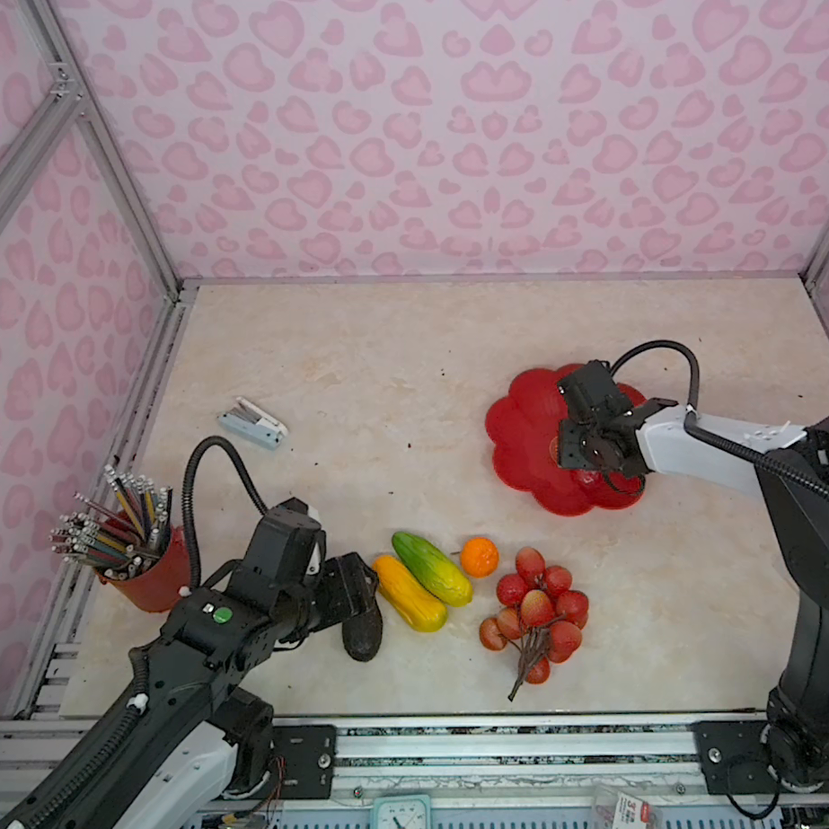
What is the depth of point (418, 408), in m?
1.062
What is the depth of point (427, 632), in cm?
82.9
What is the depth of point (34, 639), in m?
0.883
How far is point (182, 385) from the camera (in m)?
1.096
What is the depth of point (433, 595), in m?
0.846
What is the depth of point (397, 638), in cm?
84.1
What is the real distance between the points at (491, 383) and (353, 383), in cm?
22.5
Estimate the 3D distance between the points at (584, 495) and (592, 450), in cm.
15.7
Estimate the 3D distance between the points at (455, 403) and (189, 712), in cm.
60.4
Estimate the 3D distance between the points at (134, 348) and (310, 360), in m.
0.317
